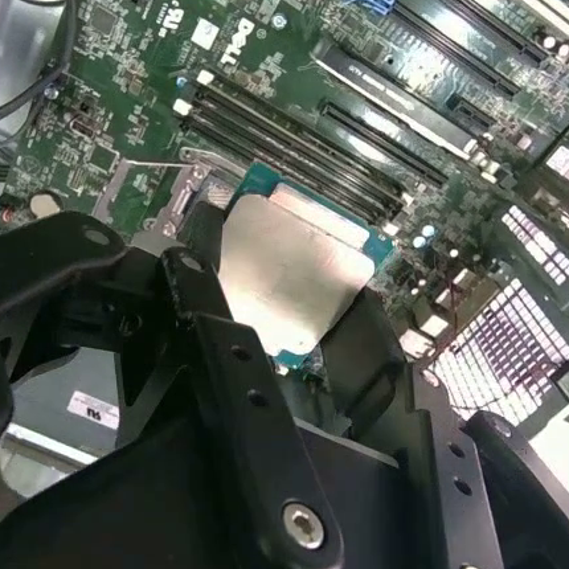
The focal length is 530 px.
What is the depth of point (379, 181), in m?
0.33
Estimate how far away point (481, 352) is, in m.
0.32
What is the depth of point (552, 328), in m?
0.28
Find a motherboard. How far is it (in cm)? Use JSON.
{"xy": [404, 101], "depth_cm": 24.4}
